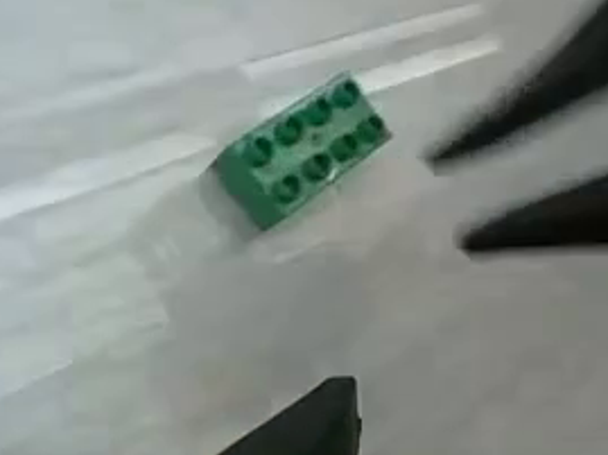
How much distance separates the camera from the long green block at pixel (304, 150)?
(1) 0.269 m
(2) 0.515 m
(1) 0.269 m
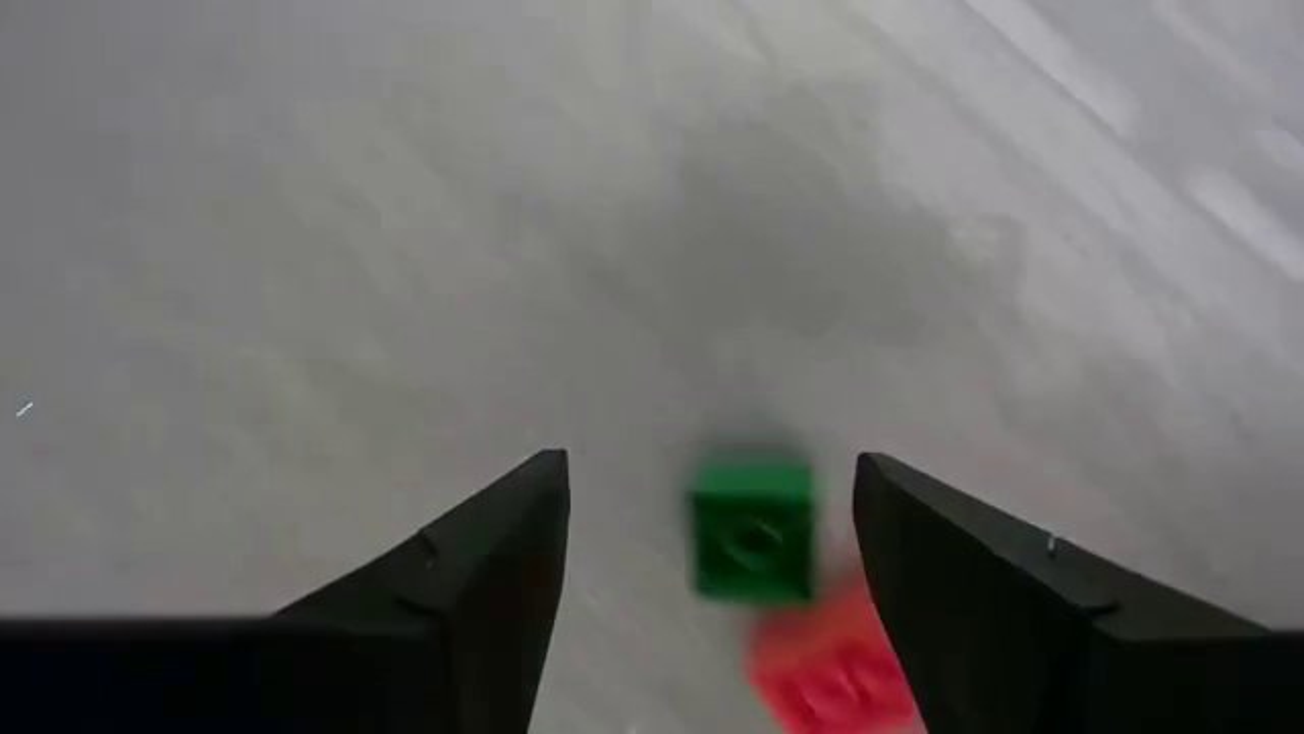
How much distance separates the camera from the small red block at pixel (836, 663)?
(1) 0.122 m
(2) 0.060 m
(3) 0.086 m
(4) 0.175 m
(4) 0.175 m
